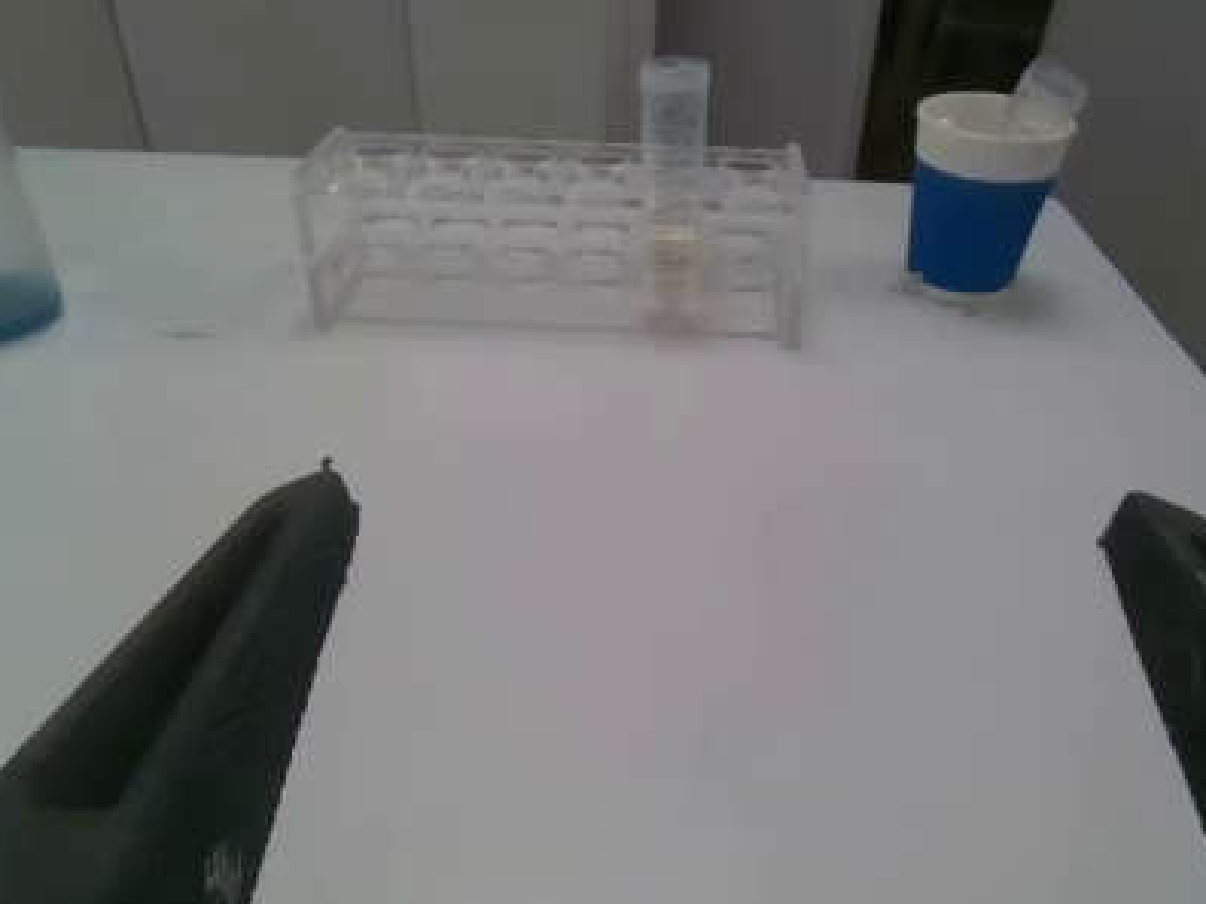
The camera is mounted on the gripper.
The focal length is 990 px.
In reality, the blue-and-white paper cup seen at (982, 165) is 6 cm wide.
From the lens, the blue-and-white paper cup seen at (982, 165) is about 48 cm away.
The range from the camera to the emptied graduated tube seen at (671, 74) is 43 cm.
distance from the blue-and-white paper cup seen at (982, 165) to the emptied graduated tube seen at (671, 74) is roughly 16 cm
